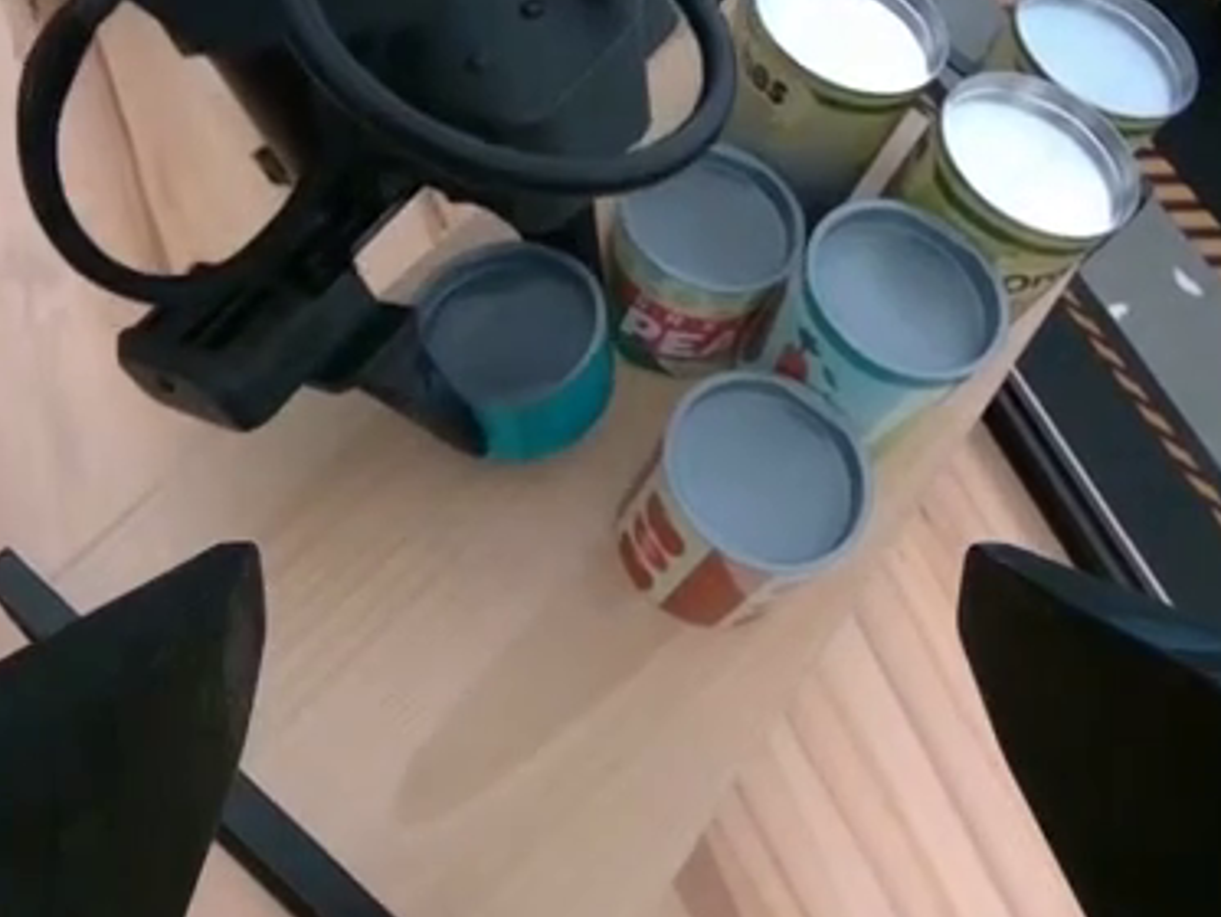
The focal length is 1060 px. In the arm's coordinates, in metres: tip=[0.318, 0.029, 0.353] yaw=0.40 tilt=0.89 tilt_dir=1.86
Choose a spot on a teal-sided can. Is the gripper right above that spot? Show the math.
Teal-sided can: at (512, 348)
Going straight down, the gripper lands at: (455, 848)
Error right in the picture ≈ 0.008 m
Error up in the picture ≈ 0.140 m
Picture right, in the arm's axes = (cos(yaw), sin(yaw)) = (cos(0.40), sin(0.40)) = (0.921, 0.389)
Picture up, in the arm's axes = (-sin(yaw), cos(yaw)) = (-0.389, 0.921)
Move = error right · picture right + error up · picture up = 0.008 · (0.921, 0.389) + 0.140 · (-0.389, 0.921) = (-0.047, 0.132) m
Target = tip + move = (0.318, 0.029) + (-0.047, 0.132) = (0.271, 0.161) m
Distance to move = √((-0.047)² + 0.132²) = 0.140 m
Lined up (within 0.02 m)? 0.140 ≥ 0.02, so no
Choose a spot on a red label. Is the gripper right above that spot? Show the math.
Red label: at (698, 253)
Going straight down, the gripper lands at: (455, 848)
Error right in the picture ≈ 0.070 m
Error up in the picture ≈ 0.181 m
Picture right, in the arm's axes = (cos(yaw), sin(yaw)) = (cos(0.40), sin(0.40)) = (0.921, 0.389)
Picture up, in the arm's axes = (-sin(yaw), cos(yaw)) = (-0.389, 0.921)
Move = error right · picture right + error up · picture up = 0.070 · (0.921, 0.389) + 0.181 · (-0.389, 0.921) = (-0.006, 0.194) m
Target = tip + move = (0.318, 0.029) + (-0.006, 0.194) = (0.312, 0.223) m
Distance to move = √((-0.006)² + 0.194²) = 0.194 m
Lined up (within 0.02 m)? 0.194 ≥ 0.02, so no
